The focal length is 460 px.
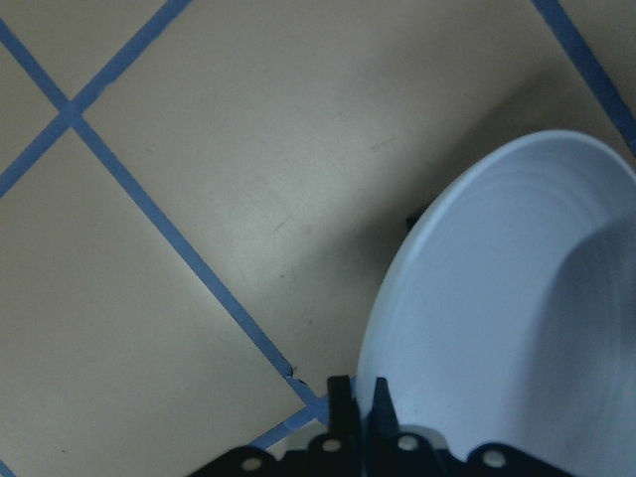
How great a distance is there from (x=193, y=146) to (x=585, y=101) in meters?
0.210

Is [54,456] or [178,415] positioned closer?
[178,415]

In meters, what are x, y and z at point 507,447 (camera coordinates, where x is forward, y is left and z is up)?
(0.108, -0.044, -0.049)

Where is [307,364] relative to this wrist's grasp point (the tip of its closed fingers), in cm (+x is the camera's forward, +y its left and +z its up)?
(12.8, 2.1, -2.0)

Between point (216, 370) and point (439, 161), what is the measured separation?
18.9 centimetres

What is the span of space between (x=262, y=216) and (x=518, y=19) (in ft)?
0.548

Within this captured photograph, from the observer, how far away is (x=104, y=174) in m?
0.276

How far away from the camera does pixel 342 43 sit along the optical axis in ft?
0.788

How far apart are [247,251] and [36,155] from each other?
14.1 centimetres

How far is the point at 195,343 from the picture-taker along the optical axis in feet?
0.969

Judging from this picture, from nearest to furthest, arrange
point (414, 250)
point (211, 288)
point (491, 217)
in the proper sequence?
1. point (414, 250)
2. point (491, 217)
3. point (211, 288)

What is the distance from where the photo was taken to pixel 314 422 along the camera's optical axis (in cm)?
29.8

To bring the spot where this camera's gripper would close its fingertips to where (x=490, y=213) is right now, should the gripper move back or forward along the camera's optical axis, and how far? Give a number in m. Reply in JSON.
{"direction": "forward", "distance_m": 0.055}

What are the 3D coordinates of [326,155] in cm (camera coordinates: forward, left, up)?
(25.5, -0.3, 4.7)

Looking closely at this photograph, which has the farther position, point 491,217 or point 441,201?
point 491,217

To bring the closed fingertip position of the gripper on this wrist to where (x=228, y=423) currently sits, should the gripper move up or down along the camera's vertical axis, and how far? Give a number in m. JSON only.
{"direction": "down", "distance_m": 0.065}

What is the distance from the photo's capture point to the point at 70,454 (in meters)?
0.332

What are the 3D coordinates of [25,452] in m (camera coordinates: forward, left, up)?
(0.337, 0.217, -0.156)

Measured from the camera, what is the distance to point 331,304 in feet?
0.908

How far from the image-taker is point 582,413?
0.253 meters

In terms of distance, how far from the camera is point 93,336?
0.304 meters

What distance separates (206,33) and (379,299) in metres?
0.173

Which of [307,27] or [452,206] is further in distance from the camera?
[307,27]

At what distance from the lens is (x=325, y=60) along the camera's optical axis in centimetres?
24.3

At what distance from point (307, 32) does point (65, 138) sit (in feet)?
0.513

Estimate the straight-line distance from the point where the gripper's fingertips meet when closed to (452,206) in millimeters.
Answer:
95

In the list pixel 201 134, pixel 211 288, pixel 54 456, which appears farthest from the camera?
pixel 54 456
